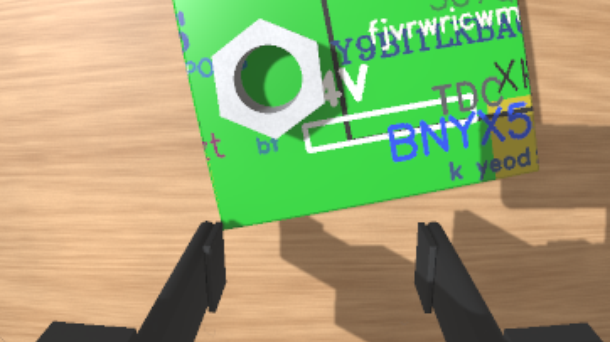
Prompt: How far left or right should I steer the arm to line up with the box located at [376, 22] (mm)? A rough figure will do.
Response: right: 15mm

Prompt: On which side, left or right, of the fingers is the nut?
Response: left

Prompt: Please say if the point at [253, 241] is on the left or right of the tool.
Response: left

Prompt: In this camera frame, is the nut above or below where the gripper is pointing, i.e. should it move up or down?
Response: up

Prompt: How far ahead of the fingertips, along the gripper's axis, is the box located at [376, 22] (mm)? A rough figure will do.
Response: 7mm

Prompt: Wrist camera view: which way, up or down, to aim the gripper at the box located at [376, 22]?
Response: up

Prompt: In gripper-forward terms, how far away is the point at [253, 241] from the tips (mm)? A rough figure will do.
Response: 43mm

